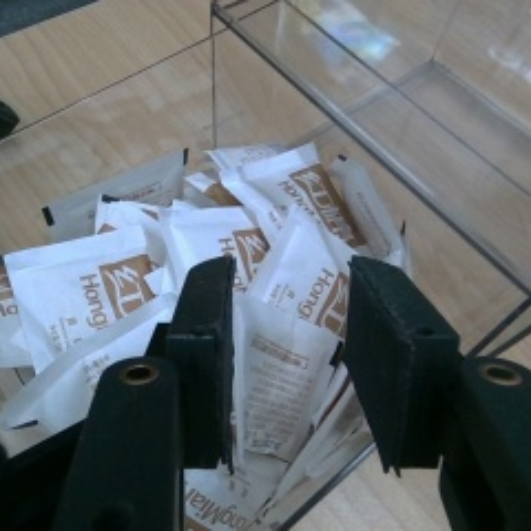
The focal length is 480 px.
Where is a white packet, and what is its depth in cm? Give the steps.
Pixel: (78, 277)
Edge pixels: (21, 314), (145, 280)
Size in pixels = √((145 − 21)² + (314 − 280)²) = 129 px
Actual size ≈ 4.3 cm
Distance = focal length × actual size ÷ size in pixels = 480 × 4.3 ÷ 129 = 16.0 cm
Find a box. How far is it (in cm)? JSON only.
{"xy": [523, 116], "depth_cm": 30.8}
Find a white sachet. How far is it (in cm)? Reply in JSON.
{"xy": [209, 233], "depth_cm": 18.3}
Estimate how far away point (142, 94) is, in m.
0.232
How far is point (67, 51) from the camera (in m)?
0.319
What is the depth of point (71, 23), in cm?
33.3
